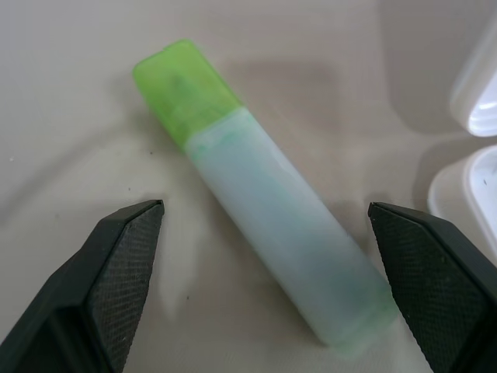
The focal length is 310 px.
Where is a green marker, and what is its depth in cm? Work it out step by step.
Pixel: (264, 232)
Edge pixels: (162, 50), (373, 338)
Size in the image = √((373 - 162)² + (338 - 50)²) = 357 px
Physical size ≈ 11.2 cm
Distance from the camera = focal length × physical size / size in the image = 310 × 11.2 / 357 = 9.7 cm
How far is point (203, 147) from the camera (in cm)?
9.8
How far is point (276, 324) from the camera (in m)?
0.093
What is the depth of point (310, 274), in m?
0.086
